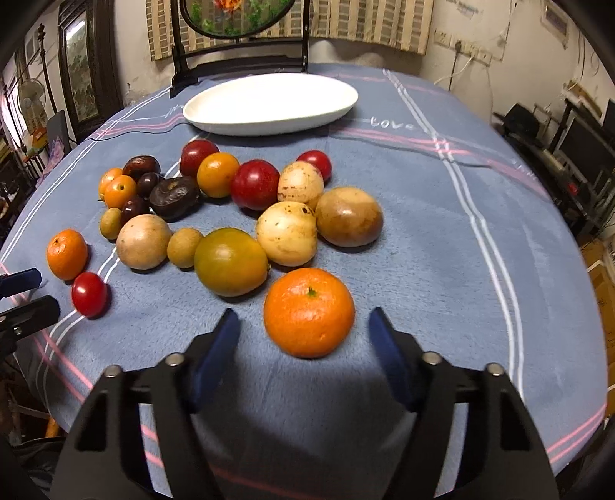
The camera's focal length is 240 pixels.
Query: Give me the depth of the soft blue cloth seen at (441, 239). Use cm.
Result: 16.3 centimeters
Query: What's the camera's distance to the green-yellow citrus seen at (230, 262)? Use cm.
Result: 11.4 centimeters
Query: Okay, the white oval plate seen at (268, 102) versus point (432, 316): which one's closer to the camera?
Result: point (432, 316)
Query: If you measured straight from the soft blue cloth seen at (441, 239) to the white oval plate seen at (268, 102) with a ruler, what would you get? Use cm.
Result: 32.4 centimeters
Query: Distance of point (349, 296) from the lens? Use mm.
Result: 106 millimeters
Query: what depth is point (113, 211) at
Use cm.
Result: 15.2 centimeters
